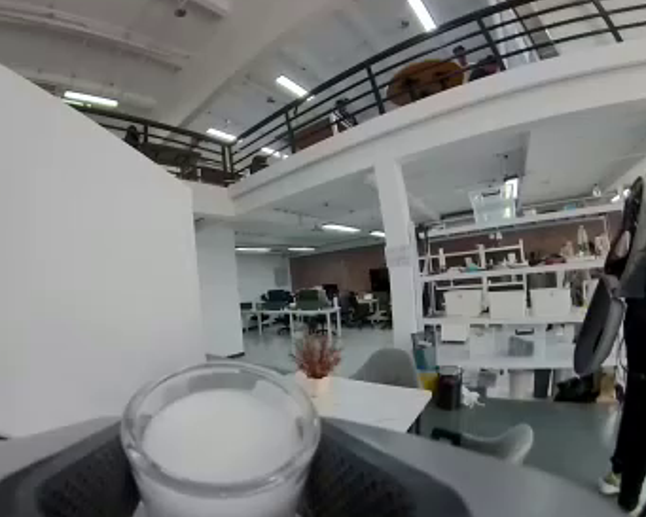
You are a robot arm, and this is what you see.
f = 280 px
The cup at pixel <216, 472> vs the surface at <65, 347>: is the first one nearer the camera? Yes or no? Yes.
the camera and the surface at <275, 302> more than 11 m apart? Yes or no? No.
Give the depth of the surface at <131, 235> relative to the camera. 127.3 cm.
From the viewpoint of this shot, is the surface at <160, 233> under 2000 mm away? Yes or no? Yes.
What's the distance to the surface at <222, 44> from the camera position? 397.4 cm.
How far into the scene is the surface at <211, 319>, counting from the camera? 493.6 cm.
